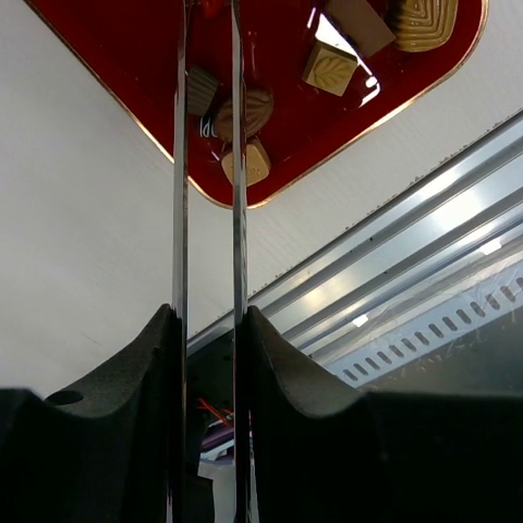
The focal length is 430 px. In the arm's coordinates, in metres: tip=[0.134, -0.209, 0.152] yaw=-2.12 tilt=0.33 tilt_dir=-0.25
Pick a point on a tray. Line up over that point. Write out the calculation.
Tray: pixel (124, 40)
Spot straight below the gripper: (232, 181)
Offset right in the picture ≈ -0.061 m
Offset up in the picture ≈ 0.074 m
Picture right, in the arm's axes = (cos(yaw), sin(yaw)) = (cos(-2.12), sin(-2.12)) = (-0.522, -0.853)
Picture up, in the arm's axes = (-sin(yaw), cos(yaw)) = (0.853, -0.522)
Move = offset right × picture right + offset up × picture up = -0.061 × (-0.522, -0.853) + 0.074 × (0.853, -0.522) = (0.095, 0.013) m
Goal = tip + move = (0.134, -0.209) + (0.095, 0.013) = (0.229, -0.196) m
Length of the move = √(0.095² + 0.013²) = 0.096 m
Lined up before the move (within 0.02 m)? 0.096 ≥ 0.02, so no
